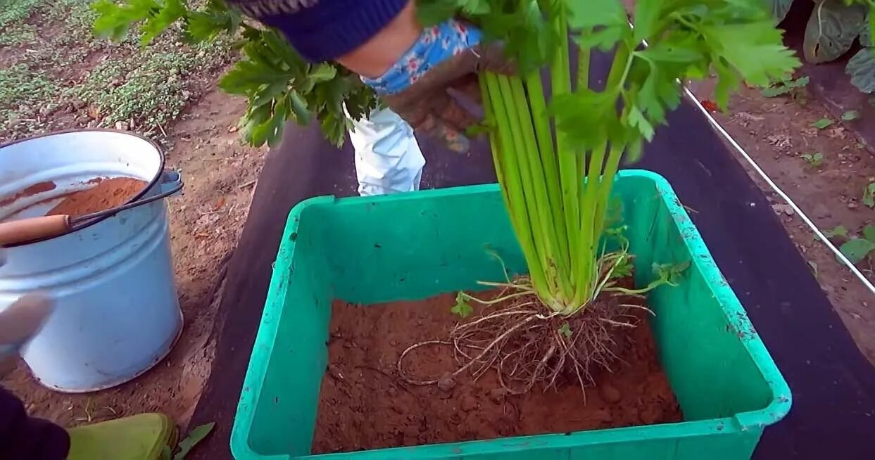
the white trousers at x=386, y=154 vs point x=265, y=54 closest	point x=265, y=54
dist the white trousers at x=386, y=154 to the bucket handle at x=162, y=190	0.38m
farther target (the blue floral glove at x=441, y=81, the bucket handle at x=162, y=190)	the bucket handle
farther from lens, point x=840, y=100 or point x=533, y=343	point x=840, y=100
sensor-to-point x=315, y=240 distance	1.54m
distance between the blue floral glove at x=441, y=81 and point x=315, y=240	0.42m
